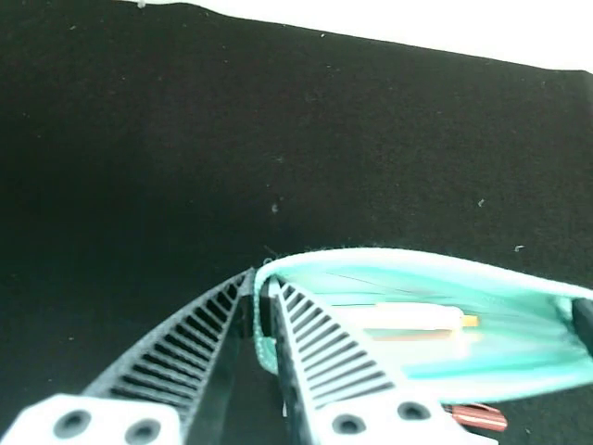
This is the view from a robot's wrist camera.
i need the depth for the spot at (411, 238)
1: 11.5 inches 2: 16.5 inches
1
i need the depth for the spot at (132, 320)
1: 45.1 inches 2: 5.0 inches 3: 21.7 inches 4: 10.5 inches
4
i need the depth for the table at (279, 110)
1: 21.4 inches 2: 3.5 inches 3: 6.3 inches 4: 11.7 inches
4
